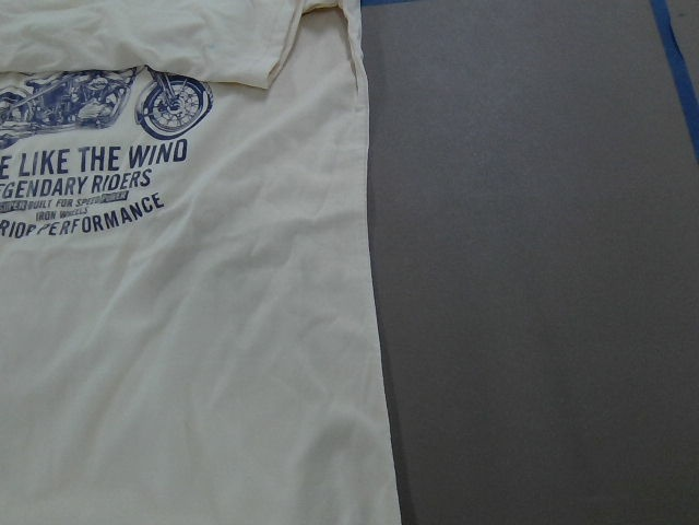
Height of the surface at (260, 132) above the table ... 0.0 cm
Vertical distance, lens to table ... 27.1 cm
